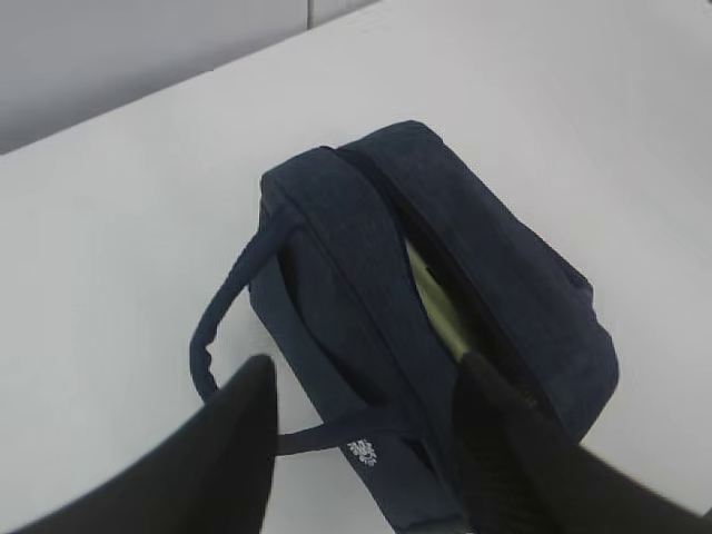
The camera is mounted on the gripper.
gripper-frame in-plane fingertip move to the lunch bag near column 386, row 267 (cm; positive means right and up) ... (1, -3)
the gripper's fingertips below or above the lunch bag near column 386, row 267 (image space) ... below
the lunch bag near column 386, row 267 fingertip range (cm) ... 15
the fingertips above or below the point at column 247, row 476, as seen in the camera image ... above
